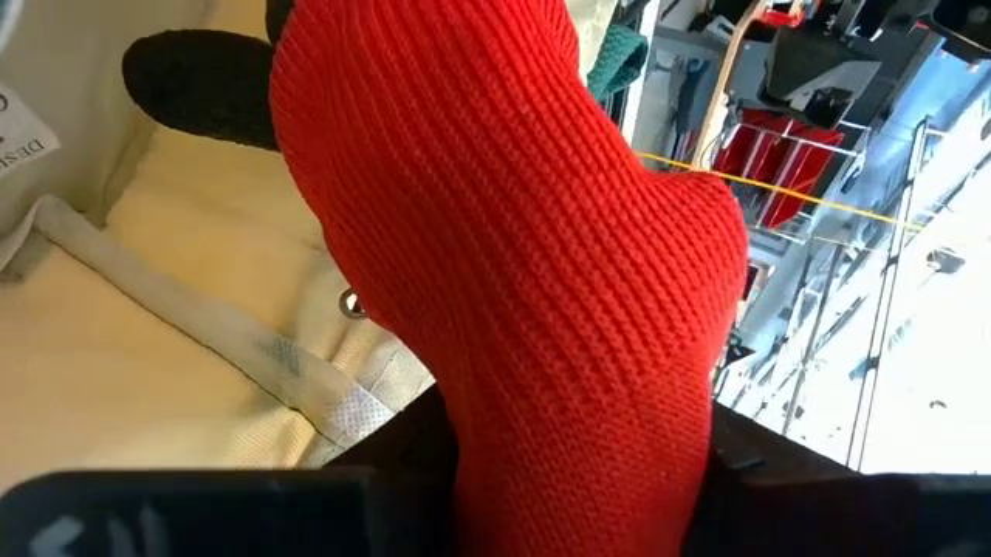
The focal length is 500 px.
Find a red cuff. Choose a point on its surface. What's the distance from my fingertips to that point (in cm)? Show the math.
Where the fingertips would meet: at (546, 366), depth: about 10.9 cm
Red cuff: at (510, 231), depth: about 5.9 cm
Forward = object depth - fingertip depth = 5.9 - 10.9 = -5.0 cm
Right of the fingertips: about -0.9 cm
Down from the fingertips: about -2.4 cm
Distance = sqrt(forward^2 + right^2 + down^2) = sqrt((-5.0)^2 + (-0.9)^2 + (-2.4)^2) = 5.6 cm
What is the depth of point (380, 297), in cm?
6.9
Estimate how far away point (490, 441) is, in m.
0.059
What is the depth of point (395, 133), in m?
0.061
